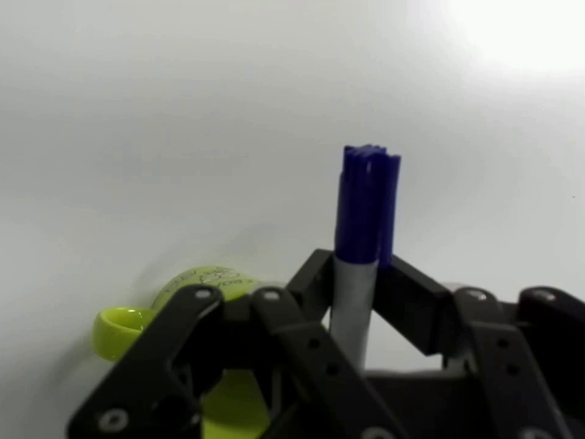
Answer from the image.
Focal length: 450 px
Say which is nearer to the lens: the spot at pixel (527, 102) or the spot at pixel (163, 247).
The spot at pixel (163, 247)

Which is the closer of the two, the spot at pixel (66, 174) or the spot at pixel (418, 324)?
The spot at pixel (418, 324)

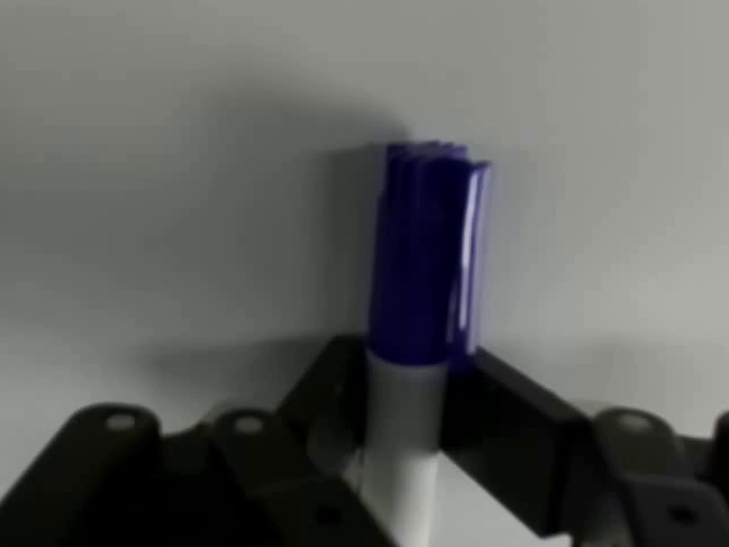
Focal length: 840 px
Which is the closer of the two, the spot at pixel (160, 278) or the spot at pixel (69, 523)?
The spot at pixel (69, 523)

